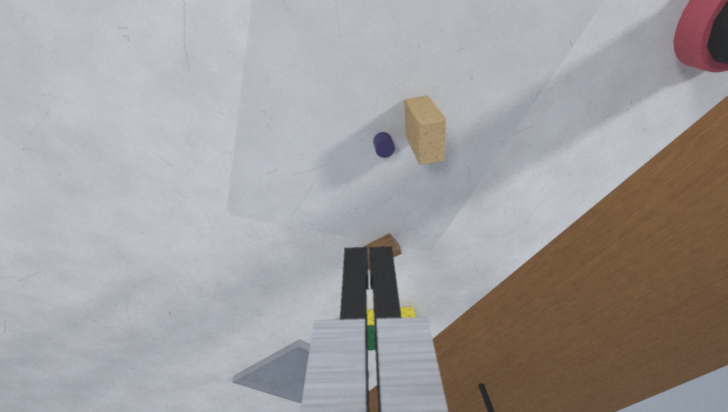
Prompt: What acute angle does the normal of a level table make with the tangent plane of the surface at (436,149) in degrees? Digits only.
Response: 90

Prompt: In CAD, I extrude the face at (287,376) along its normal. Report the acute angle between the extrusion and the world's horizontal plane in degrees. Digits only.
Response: 90

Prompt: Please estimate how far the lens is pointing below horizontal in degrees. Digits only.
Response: 51

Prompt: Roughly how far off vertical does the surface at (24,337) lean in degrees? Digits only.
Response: 90

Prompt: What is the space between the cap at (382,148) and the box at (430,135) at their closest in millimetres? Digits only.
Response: 13

